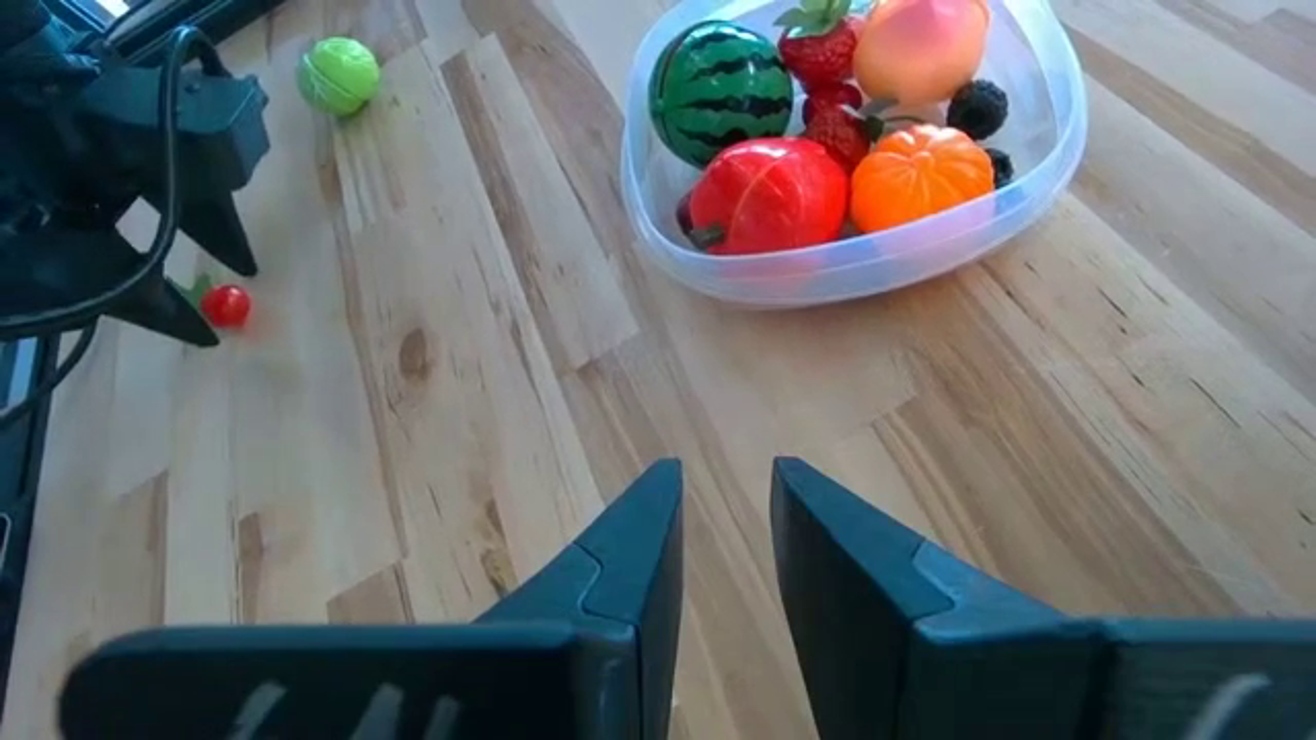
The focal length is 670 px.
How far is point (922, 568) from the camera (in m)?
0.07
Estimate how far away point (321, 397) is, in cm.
35.1
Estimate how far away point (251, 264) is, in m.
0.39
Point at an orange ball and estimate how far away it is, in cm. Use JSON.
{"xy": [920, 175], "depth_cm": 25.5}
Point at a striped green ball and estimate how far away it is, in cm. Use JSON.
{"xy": [722, 87], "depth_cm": 28.5}
